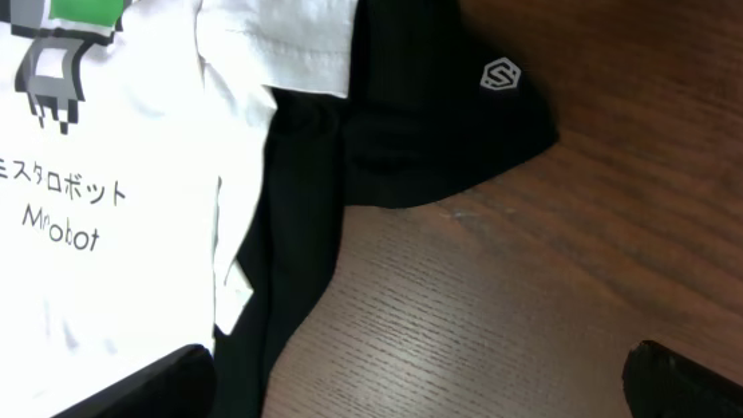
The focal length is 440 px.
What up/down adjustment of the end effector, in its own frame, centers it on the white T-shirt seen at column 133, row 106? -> 2.4 centimeters up
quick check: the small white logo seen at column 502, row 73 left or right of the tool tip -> Right
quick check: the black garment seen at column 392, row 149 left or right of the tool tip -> Left
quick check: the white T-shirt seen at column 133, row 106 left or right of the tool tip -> Left
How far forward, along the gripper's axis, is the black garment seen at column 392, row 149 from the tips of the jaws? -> 13.2 centimeters
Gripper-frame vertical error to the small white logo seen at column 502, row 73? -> 4.1 centimeters up
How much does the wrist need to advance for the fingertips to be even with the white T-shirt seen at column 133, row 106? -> 14.8 centimeters
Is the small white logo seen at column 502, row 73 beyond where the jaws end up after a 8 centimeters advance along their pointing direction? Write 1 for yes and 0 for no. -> 1
